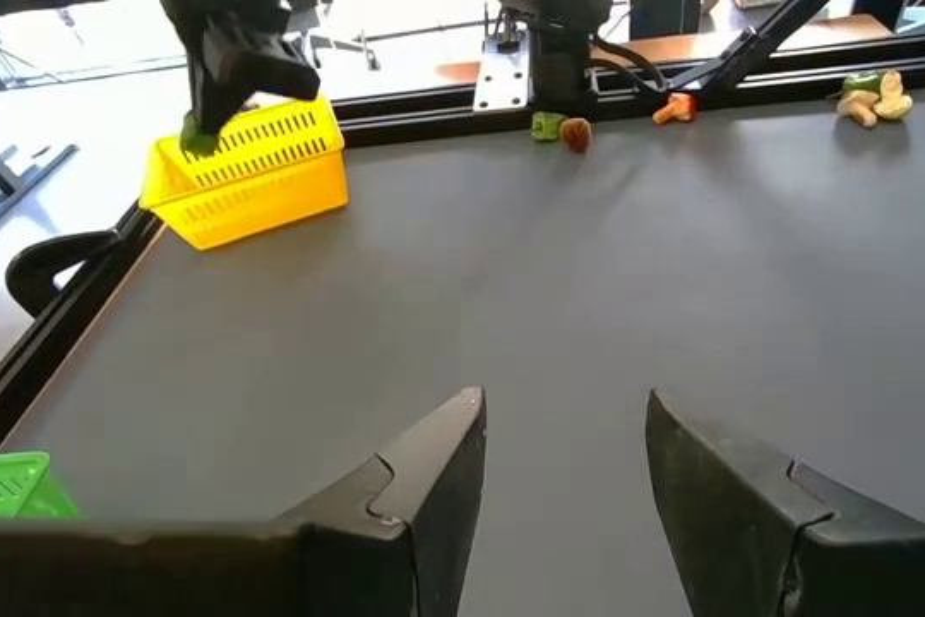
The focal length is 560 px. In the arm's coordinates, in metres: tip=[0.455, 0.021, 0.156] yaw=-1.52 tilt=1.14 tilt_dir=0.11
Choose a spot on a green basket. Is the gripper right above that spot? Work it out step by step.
Green basket: pixel (14, 491)
Spot straight below the gripper: below the image
Error right in the image ~ -0.268 m
Error up in the image ~ 0.061 m
Image right, in the arm's axes = (cos(yaw), sin(yaw)) = (cos(-1.52), sin(-1.52)) = (0.051, -0.999)
Image up, in the arm's axes = (-sin(yaw), cos(yaw)) = (0.999, 0.051)
Move = error right * image right + error up * image up = -0.268 * (0.051, -0.999) + 0.061 * (0.999, 0.051) = (0.047, 0.271) m
Target = tip + move = (0.455, 0.021) + (0.047, 0.271) = (0.502, 0.292) m
Distance to move = sqrt(0.047**2 + 0.271**2) = 0.275 m
Lined up (within 0.02 m)? 0.275 >= 0.02, so no
